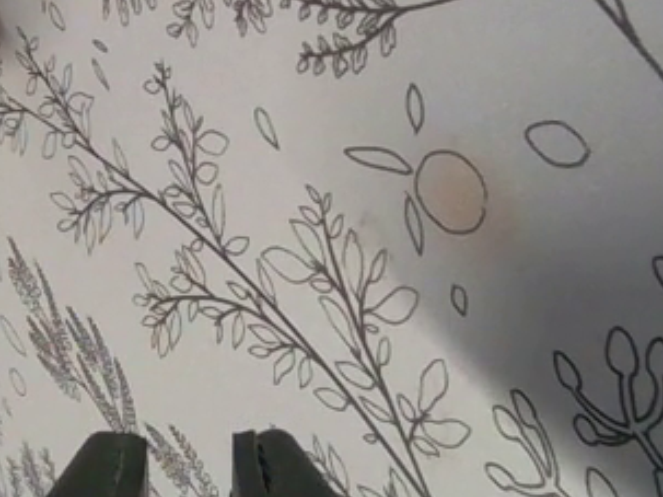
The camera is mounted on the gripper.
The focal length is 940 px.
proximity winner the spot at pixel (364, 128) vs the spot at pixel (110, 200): The spot at pixel (364, 128)
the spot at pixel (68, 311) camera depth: 17.1 cm
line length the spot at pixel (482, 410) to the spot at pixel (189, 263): 5.0 cm
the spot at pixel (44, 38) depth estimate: 14.9 cm
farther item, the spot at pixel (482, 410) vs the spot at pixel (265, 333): The spot at pixel (265, 333)
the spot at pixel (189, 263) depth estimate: 13.8 cm
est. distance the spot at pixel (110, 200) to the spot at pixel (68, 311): 3.2 cm
